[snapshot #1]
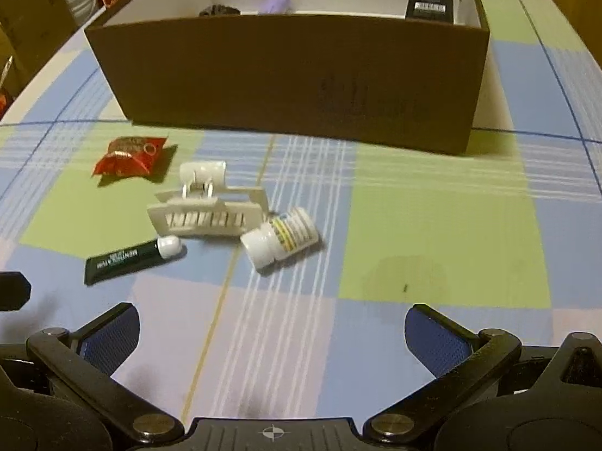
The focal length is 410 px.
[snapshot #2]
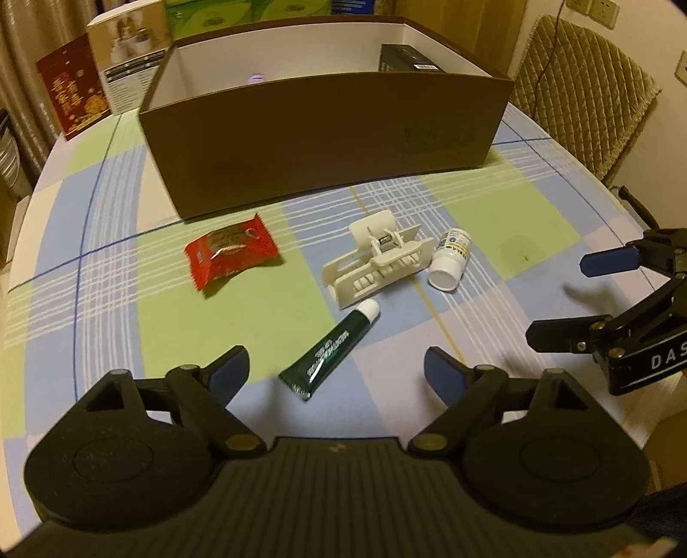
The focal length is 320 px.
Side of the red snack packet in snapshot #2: left.
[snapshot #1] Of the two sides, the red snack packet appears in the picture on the left.
